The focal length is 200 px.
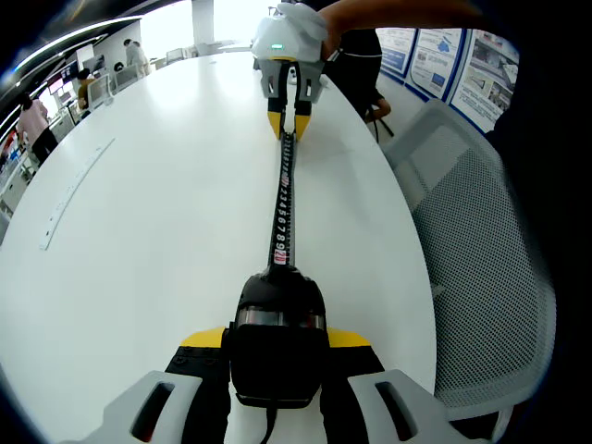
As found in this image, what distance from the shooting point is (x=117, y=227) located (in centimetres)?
18.0

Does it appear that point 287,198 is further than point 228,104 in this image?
No

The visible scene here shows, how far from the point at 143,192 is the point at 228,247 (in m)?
0.154

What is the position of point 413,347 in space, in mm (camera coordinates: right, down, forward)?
(128, 113, 142)

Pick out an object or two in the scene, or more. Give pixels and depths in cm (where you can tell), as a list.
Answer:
- black tape measure case (277, 333): 7.3 cm
- mesh chair (481, 260)
- blade (284, 204): 20.7 cm

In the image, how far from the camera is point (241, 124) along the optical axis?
0.306 metres

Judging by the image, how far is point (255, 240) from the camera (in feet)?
0.621

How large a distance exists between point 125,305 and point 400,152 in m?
0.461

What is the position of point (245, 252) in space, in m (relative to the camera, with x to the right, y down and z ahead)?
(-0.037, 0.018, 0.182)

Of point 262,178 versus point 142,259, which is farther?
point 262,178

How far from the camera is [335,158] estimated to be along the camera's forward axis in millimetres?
272

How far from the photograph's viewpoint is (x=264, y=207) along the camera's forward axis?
0.211m

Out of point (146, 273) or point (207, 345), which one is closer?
point (207, 345)

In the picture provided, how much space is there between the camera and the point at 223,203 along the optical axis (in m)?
0.209

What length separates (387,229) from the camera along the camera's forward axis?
0.212 meters

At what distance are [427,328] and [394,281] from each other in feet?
0.230

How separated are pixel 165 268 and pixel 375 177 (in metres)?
0.293

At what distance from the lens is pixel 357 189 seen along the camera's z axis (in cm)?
24.2
